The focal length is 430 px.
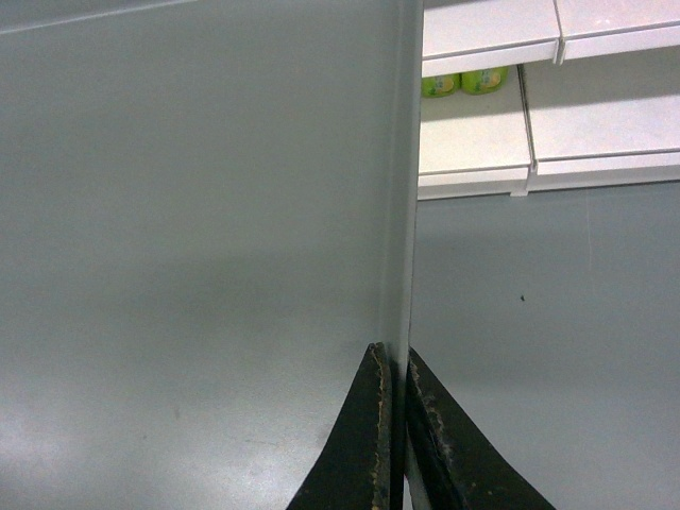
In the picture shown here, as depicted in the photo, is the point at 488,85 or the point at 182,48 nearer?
the point at 182,48

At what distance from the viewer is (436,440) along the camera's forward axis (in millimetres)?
69

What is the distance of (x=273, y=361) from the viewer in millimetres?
112

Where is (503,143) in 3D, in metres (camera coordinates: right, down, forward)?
(0.340, -0.258, 0.922)

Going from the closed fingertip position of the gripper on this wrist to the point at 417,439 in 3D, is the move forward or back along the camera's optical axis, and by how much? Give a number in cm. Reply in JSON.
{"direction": "back", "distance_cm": 2.3}

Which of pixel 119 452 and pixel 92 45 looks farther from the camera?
pixel 92 45

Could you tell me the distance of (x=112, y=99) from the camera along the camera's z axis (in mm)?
169

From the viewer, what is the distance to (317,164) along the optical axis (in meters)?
0.133

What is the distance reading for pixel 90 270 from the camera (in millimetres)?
137

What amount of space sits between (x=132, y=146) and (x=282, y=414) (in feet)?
0.368

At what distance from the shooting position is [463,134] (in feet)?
3.136

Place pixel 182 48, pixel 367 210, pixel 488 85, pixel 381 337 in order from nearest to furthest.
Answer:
pixel 381 337 → pixel 367 210 → pixel 182 48 → pixel 488 85

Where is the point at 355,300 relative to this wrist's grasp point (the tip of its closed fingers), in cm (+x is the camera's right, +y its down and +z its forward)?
(-0.7, -1.3, 1.3)

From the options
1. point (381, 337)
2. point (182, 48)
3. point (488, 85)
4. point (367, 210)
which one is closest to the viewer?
point (381, 337)

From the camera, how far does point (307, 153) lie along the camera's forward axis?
0.444ft

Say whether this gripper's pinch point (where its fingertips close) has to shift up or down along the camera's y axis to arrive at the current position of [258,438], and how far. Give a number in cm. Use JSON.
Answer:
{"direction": "down", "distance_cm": 2.4}

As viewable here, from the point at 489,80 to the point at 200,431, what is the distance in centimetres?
99.2

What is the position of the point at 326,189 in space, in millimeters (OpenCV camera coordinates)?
(-6, -22, 130)

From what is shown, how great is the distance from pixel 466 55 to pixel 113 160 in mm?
700

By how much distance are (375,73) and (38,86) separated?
149 millimetres

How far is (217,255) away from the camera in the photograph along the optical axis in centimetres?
12.7

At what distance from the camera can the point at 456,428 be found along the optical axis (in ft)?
0.231

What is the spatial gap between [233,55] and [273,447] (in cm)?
14.0

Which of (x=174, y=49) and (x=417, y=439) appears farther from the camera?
(x=174, y=49)

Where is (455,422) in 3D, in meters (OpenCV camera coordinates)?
(0.018, 0.027, 0.072)

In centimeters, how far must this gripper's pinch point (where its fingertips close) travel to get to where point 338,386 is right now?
1.7

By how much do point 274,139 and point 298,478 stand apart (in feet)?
0.333
